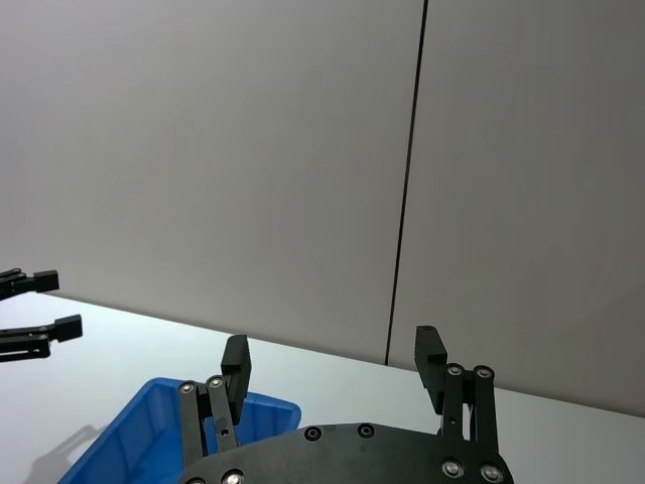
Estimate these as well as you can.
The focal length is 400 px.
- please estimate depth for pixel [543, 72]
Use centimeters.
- approx. 39 cm
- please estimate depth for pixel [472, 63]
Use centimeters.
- approx. 41 cm
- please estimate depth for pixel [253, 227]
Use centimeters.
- approx. 56 cm
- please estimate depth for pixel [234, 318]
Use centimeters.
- approx. 64 cm
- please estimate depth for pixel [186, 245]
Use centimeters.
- approx. 61 cm
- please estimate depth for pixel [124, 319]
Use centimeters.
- approx. 67 cm
